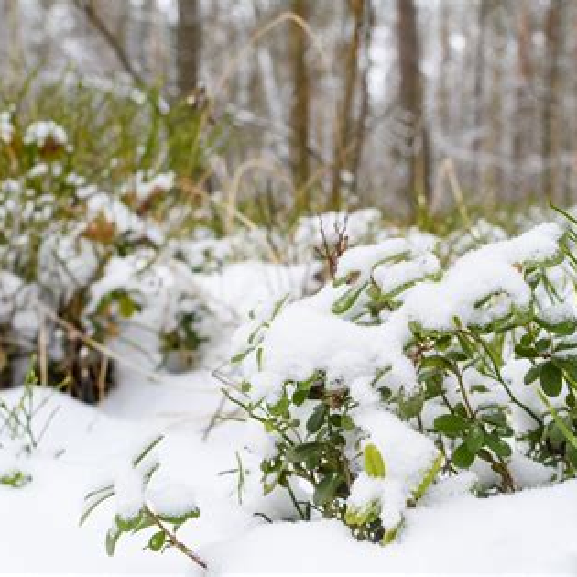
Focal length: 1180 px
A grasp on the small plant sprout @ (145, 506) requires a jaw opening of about 0.063 m.
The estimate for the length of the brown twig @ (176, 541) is 0.044 m.
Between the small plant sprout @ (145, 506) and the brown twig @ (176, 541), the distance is 0.032 m.
